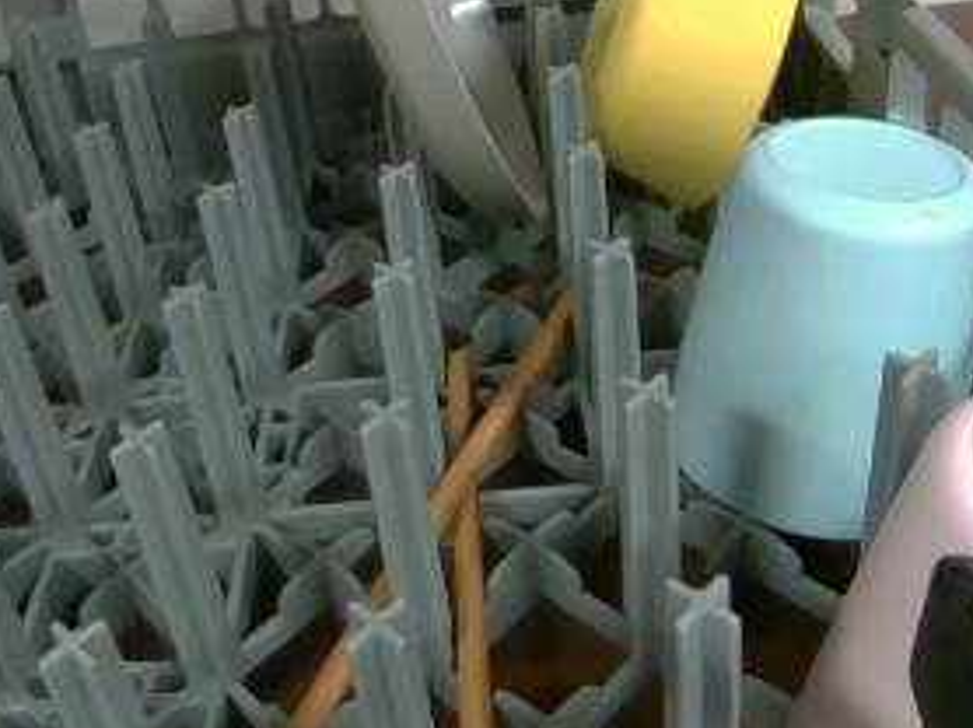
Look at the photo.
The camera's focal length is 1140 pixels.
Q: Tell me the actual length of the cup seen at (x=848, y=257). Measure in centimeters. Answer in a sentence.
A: Measured end to end, the cup seen at (x=848, y=257) is approximately 10.4 cm.
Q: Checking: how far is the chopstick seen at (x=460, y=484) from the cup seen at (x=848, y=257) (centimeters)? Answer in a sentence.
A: distance from the chopstick seen at (x=460, y=484) to the cup seen at (x=848, y=257) is roughly 11.3 cm
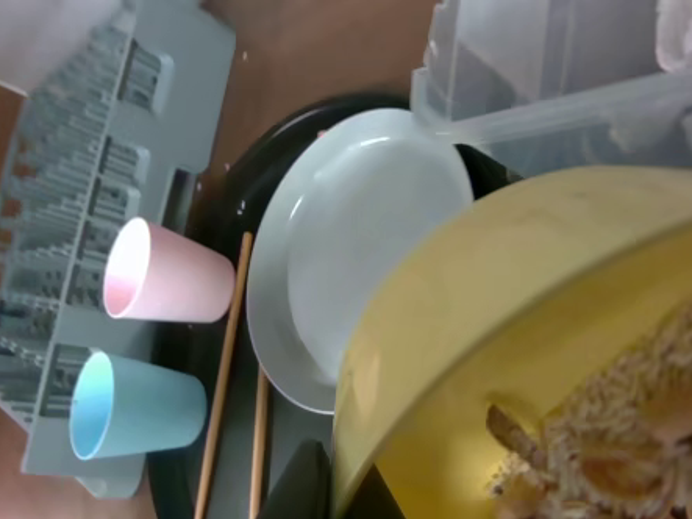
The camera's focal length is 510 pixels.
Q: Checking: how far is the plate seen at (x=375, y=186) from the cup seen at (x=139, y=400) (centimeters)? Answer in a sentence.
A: distance from the plate seen at (x=375, y=186) to the cup seen at (x=139, y=400) is roughly 22.4 cm
